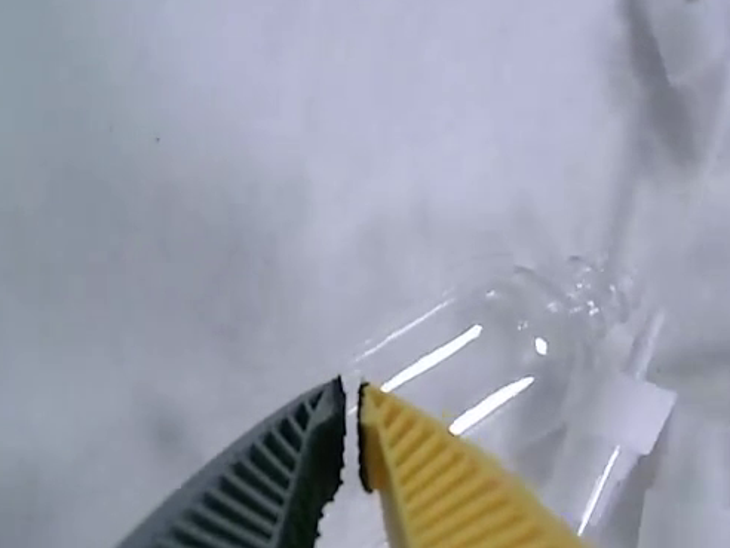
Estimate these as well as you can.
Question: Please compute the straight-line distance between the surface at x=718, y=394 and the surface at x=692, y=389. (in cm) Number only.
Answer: 0.7

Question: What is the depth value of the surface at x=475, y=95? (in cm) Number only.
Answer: 19.5

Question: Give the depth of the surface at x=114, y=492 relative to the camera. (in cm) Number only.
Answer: 17.4

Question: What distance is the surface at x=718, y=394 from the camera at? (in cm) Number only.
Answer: 17.6

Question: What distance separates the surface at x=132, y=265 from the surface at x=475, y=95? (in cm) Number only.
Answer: 10.8

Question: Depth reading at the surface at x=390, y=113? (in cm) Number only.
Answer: 19.4

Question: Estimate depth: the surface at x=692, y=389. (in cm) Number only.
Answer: 17.6

